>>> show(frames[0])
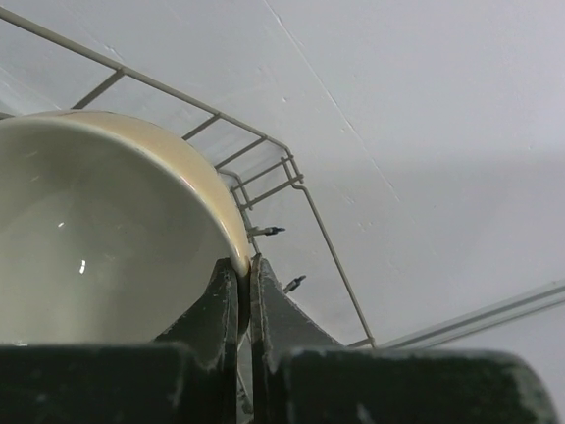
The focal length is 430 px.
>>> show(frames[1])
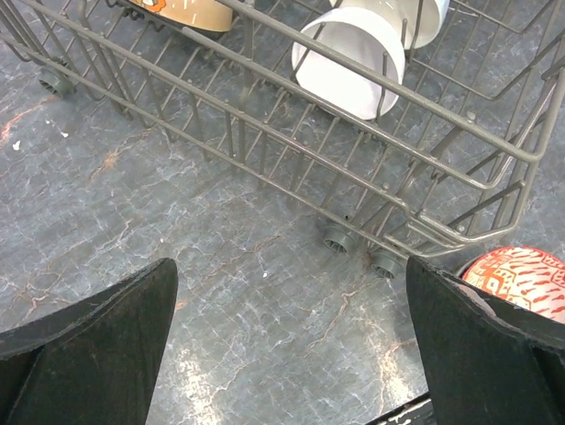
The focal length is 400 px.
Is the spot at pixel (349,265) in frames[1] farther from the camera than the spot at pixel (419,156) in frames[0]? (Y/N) N
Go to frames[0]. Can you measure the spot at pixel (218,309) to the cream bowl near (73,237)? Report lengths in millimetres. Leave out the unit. 106
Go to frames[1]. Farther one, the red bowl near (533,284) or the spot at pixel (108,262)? spot at pixel (108,262)
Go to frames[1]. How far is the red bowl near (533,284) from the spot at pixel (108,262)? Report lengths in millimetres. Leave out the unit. 378
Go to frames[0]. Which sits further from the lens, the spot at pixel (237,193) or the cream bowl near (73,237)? spot at pixel (237,193)
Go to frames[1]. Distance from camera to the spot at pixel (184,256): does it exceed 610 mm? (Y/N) N
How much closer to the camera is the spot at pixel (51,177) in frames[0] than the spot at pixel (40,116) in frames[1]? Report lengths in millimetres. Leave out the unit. 272
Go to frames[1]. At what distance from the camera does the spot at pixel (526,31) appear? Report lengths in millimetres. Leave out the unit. 503
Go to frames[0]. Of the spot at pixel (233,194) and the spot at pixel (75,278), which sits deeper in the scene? spot at pixel (233,194)
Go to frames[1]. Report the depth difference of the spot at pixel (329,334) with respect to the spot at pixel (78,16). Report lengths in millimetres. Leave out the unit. -94
